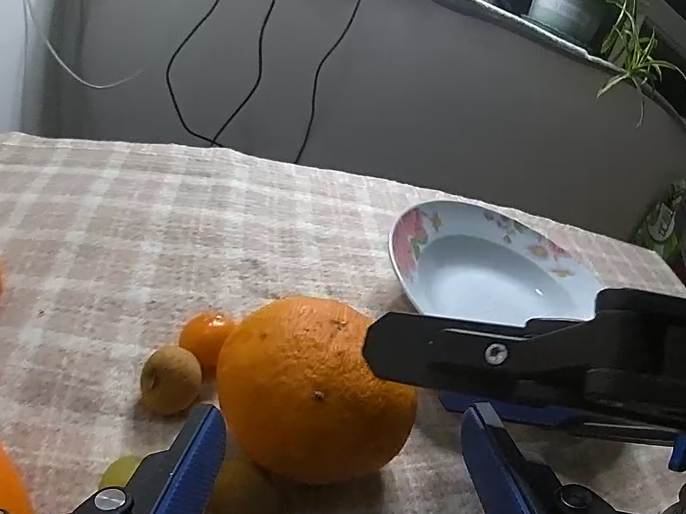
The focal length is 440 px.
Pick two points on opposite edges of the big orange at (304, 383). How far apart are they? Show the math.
Real span ≈ 6.8 cm
Opposite edges: (258, 310), (363, 475)
Span in pixels = √((363 − 258)² + (475 − 310)²) = 196 px
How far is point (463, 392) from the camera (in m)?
0.102
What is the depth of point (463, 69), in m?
0.577
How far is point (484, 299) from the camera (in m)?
0.282
